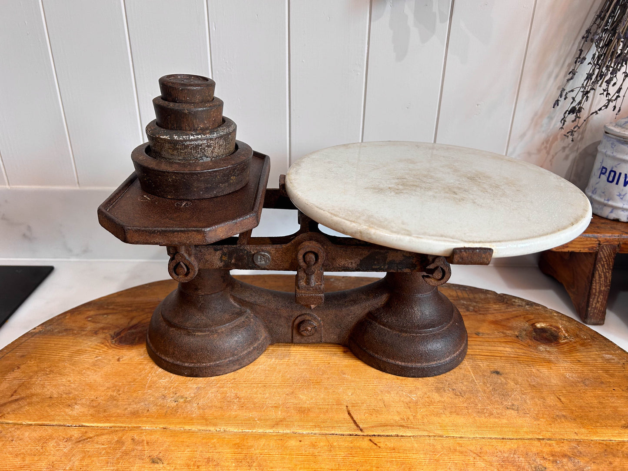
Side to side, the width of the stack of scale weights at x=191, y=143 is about 11.4 cm.
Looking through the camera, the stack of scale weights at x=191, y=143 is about 63.4 cm away.
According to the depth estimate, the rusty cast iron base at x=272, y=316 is 71.4 cm from the camera.
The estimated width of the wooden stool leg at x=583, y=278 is 7.9 cm.
